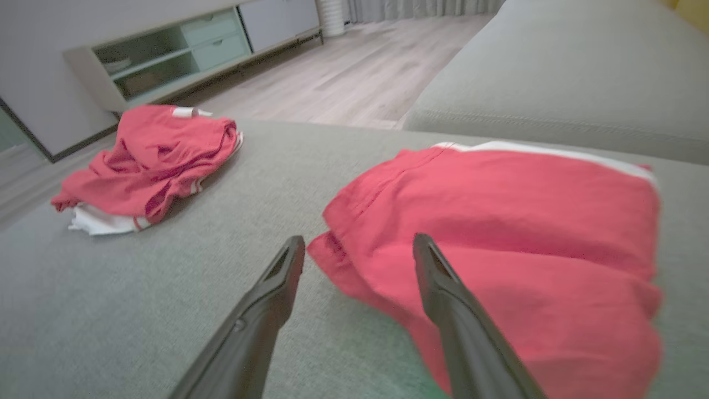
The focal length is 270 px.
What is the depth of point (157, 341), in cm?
18.2
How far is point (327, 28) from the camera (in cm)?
275.5
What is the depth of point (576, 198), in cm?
14.2
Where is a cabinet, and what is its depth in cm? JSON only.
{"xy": [183, 50], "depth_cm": 169.1}
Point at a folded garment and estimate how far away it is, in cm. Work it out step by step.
Position in the image: (498, 221)
Edges: (322, 270), (656, 270)
Span in the image = 656 - 322 = 334 px
Actual span ≈ 15.9 cm
Distance = focal length × actual span / span in the image = 270 × 15.9 / 334 = 12.9 cm
